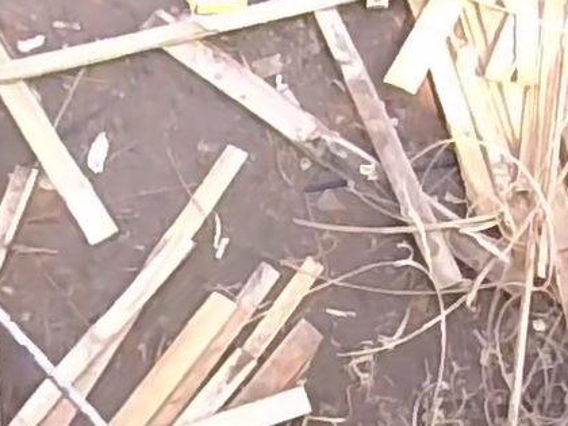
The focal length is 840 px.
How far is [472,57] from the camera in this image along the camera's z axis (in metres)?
0.910

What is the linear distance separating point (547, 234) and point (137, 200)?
437mm

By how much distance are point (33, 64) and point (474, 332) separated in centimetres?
58.7

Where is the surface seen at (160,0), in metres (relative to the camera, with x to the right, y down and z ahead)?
(-0.140, -0.250, 1.024)

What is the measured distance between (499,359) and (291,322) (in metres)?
0.213

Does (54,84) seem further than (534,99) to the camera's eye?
Yes

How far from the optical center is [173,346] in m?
0.873

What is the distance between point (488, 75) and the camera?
2.950 ft

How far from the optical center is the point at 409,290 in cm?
85.1

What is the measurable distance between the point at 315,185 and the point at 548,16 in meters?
0.313

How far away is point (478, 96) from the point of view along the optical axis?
2.934 ft

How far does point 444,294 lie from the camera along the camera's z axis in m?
0.836

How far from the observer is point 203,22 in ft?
3.258

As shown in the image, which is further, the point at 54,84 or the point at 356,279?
the point at 54,84

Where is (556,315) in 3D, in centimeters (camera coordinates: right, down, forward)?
(27.3, 10.3, 81.4)

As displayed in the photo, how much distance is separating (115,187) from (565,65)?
1.644 ft

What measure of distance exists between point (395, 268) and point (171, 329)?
236mm

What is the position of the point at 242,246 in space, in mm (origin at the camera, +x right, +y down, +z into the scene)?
(-39, 35, 904)

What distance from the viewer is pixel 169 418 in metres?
0.838

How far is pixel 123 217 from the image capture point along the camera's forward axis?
940 mm
